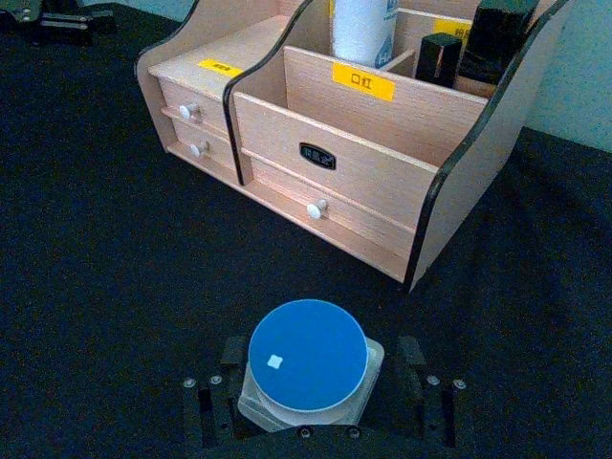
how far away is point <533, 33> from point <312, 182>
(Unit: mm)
155

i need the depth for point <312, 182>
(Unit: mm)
268

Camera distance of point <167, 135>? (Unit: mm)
368

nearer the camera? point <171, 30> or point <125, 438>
point <125, 438>

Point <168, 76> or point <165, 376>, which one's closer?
point <165, 376>

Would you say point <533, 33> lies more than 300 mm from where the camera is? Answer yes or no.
no

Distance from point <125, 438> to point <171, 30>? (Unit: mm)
647

